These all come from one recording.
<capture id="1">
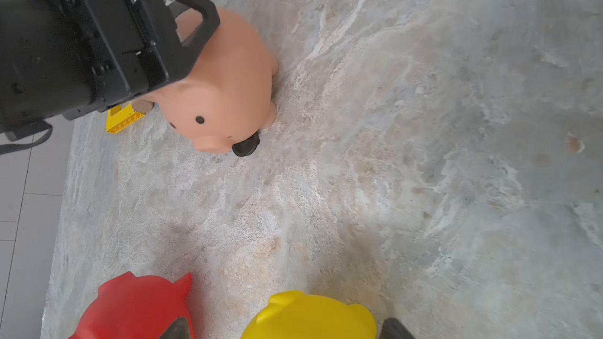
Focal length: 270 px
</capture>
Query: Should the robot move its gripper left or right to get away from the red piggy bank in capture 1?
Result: right
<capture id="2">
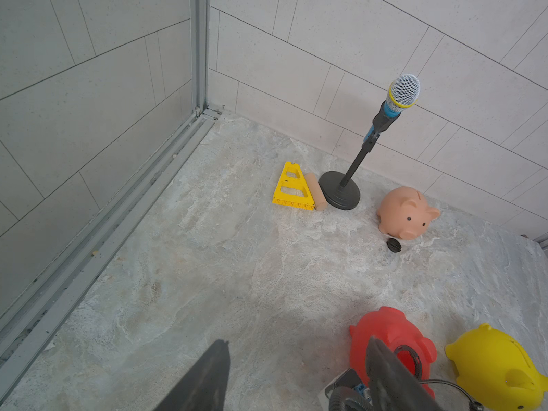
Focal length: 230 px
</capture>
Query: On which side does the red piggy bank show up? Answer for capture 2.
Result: right
